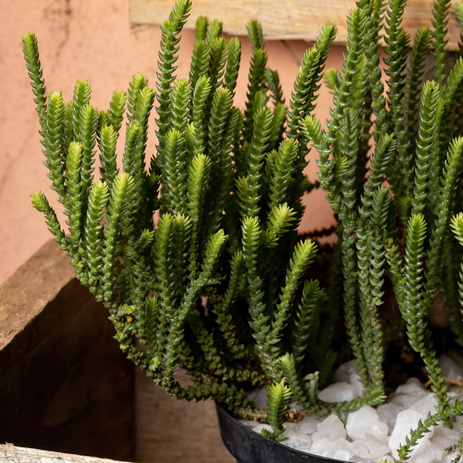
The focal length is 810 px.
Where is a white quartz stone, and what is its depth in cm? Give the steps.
Position in the image: (404, 429)
Endpoints: (392, 455), (418, 413)
Apparent size = sqrt((418 - 392)^2 + (455 - 413)^2) = 49 px
Physical size: about 1.9 cm
Distance = focal length * physical size / apparent size = 810 * 1.9 / 49 = 31.4 cm
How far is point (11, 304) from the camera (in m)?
0.343
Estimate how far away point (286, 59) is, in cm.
40.1
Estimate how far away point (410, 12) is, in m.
0.357
